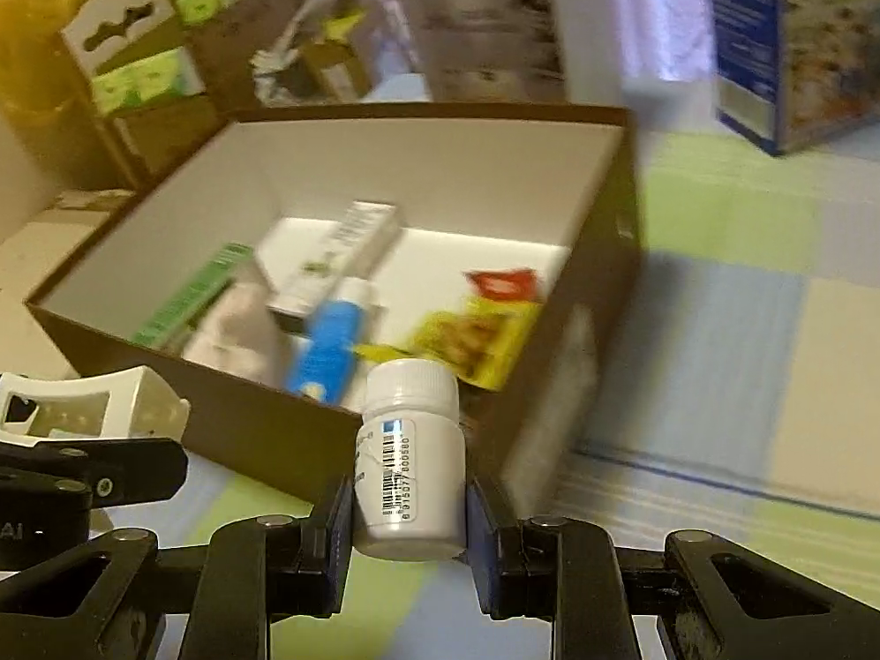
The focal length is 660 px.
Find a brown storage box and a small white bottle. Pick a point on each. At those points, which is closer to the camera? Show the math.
Brown storage box: pixel (490, 187), depth ≈ 46.0 cm
Small white bottle: pixel (411, 438), depth ≈ 14.0 cm
Depths: 14.0 < 46.0
Closer to the camera: small white bottle
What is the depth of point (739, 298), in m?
0.395
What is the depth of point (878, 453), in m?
0.288
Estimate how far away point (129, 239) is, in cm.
47.1
